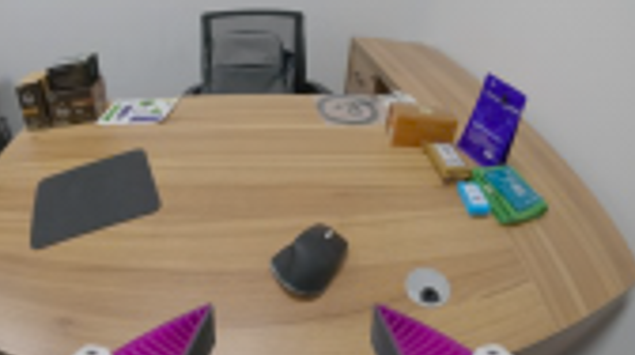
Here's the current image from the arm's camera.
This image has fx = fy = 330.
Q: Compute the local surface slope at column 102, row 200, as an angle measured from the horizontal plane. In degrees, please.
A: 1
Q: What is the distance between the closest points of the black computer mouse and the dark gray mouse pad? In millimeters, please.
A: 224
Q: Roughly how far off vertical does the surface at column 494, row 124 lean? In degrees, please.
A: 8
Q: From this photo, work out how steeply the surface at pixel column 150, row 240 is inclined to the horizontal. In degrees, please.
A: 0
